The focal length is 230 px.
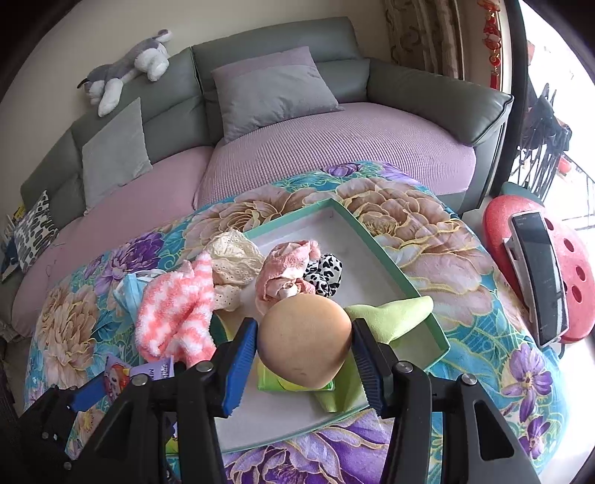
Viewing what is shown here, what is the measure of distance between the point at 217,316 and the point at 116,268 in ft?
1.08

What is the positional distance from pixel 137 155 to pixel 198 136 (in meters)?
0.28

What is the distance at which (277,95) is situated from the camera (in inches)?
23.97

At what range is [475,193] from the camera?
0.63 meters

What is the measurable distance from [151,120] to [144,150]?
18.8cm

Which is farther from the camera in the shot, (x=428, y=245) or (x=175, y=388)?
(x=428, y=245)

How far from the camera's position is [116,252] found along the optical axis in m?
0.39

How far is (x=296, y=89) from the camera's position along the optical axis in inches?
24.09

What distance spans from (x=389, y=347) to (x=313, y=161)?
17.75 inches

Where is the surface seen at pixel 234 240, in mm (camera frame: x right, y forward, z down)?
(-83, 273, -28)

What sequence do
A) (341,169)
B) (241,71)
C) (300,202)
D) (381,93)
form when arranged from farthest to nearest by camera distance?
1. (381,93)
2. (241,71)
3. (341,169)
4. (300,202)

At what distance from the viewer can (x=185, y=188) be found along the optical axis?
0.55 m

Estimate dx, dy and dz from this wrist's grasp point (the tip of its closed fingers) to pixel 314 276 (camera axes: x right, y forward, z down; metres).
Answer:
(0.010, 0.085, -0.024)

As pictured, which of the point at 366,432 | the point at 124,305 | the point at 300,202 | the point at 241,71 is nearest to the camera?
the point at 366,432

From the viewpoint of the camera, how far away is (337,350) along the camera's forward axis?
103 mm

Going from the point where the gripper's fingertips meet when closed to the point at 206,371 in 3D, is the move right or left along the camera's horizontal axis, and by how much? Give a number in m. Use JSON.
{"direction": "left", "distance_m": 0.036}

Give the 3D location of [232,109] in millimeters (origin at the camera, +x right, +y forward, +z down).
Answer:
(-230, 615, -514)

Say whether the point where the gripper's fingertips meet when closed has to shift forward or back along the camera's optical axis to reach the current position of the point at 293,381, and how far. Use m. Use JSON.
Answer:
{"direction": "back", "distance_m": 0.027}

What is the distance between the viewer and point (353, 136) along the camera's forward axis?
0.50 meters

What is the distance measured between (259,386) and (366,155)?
0.48 m

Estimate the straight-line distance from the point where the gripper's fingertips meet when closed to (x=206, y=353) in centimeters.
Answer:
8.8

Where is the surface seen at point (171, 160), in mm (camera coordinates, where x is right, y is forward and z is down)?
(-506, 719, -399)

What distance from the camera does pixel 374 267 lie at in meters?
0.24

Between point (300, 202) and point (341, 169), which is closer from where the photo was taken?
point (300, 202)

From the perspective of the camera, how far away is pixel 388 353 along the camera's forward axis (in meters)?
0.08

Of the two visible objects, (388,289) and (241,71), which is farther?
(241,71)

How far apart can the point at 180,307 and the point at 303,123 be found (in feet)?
2.10
